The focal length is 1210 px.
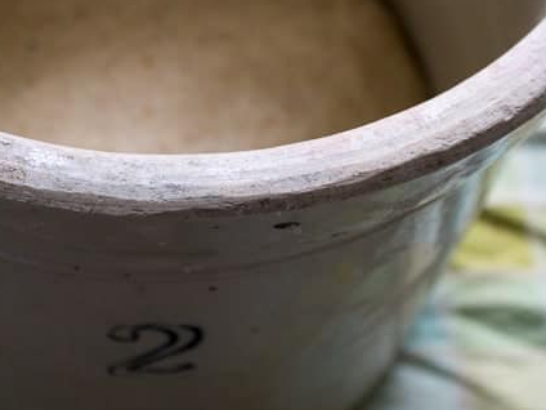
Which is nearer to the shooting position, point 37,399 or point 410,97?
point 37,399

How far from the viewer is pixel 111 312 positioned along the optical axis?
1.15 ft

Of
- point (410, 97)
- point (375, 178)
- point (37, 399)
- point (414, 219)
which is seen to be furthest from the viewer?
point (410, 97)

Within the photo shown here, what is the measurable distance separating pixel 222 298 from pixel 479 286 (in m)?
0.26

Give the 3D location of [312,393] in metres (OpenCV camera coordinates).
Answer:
(0.01, 0.07, 0.47)

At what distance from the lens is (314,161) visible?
29cm

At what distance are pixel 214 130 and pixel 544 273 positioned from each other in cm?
19

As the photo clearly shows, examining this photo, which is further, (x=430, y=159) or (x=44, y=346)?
(x=44, y=346)

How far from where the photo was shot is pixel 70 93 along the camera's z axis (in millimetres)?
490

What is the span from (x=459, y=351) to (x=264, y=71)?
16 centimetres

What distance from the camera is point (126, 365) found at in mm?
390

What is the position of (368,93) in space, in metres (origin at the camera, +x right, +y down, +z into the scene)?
(0.04, -0.05, 0.50)

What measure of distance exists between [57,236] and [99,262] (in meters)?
0.02

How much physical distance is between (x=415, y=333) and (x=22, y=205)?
313 mm

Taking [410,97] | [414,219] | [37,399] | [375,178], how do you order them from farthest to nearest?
[410,97]
[37,399]
[414,219]
[375,178]

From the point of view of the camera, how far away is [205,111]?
1.61 ft

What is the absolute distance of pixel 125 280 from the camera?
0.33 m

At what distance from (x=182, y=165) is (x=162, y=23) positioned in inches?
9.8

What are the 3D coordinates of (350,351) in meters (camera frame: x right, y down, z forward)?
(0.03, 0.05, 0.44)

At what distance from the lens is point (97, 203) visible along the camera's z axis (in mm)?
281

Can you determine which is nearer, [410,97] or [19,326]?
[19,326]

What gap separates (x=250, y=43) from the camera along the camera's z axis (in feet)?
1.71

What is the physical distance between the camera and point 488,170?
14.9 inches
